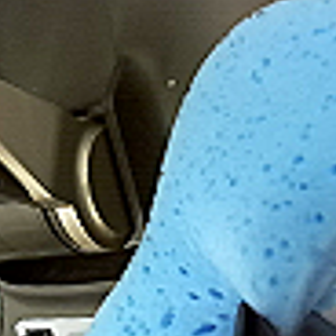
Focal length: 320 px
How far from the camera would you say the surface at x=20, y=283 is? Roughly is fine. 39 centimeters
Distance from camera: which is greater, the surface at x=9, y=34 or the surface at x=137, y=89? the surface at x=9, y=34
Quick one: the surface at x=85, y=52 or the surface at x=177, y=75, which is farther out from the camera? the surface at x=85, y=52
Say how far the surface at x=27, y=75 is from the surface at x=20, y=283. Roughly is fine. 24 centimeters
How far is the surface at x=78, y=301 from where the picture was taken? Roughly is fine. 38 centimeters
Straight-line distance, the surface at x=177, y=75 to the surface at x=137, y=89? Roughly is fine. 4 centimeters
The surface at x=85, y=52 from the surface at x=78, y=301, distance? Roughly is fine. 28 centimeters
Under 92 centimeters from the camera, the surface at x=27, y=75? yes
